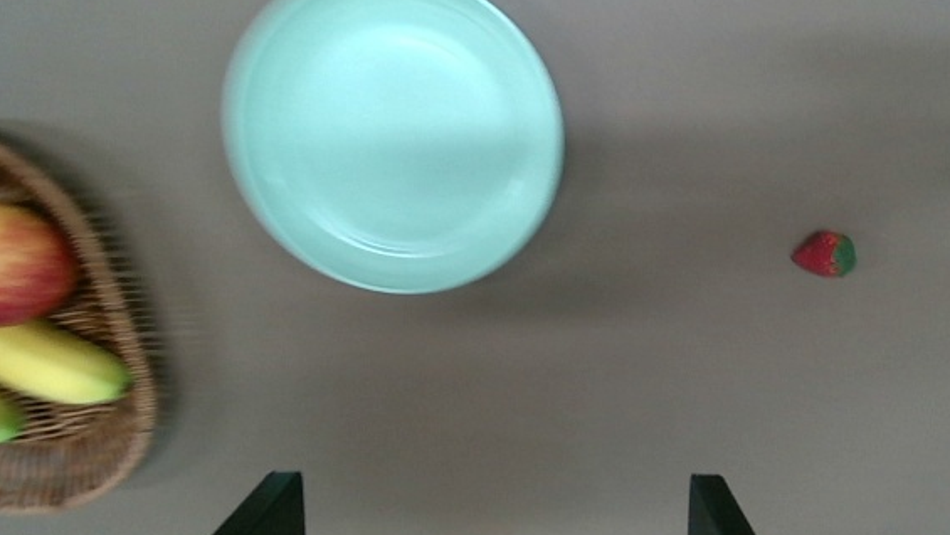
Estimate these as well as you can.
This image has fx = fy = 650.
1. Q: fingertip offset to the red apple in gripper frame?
Looks like 293 mm left, 28 mm up and 219 mm forward.
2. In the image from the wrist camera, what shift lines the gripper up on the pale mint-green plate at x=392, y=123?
Go 83 mm left and 114 mm up.
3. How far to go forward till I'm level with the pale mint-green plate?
The pale mint-green plate is 256 mm ahead.
